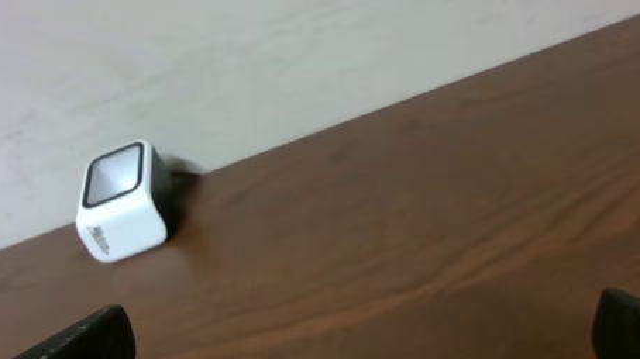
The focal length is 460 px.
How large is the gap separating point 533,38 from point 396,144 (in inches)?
9.54

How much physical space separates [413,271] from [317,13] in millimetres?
345

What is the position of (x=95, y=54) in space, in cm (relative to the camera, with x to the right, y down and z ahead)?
(-26.7, -15.0, 56.2)

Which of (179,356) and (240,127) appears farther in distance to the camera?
(240,127)

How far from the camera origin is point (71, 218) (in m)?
0.67

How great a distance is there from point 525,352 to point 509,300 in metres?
0.04

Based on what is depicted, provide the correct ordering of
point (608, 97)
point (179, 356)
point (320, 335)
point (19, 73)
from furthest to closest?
point (19, 73)
point (608, 97)
point (179, 356)
point (320, 335)

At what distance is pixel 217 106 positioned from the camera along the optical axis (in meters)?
0.60

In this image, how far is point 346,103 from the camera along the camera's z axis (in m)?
0.60

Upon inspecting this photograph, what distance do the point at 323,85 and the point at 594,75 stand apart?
31.4 centimetres

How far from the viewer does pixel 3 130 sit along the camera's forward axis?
606 millimetres

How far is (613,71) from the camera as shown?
0.46 metres

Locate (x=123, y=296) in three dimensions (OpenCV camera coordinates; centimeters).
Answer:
(-18.9, 11.3, 45.7)

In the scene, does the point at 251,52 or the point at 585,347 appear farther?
the point at 251,52

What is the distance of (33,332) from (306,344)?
30.7 cm

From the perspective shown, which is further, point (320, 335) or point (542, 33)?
point (542, 33)

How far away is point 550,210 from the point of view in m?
0.33

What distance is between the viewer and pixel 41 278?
555mm

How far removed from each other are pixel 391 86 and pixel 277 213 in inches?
9.26

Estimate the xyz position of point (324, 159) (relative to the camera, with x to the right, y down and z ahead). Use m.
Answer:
(0.007, -0.023, 0.539)

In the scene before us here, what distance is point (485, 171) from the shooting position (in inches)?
15.85

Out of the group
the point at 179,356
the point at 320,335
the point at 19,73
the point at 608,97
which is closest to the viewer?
the point at 320,335

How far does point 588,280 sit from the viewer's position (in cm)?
27.0
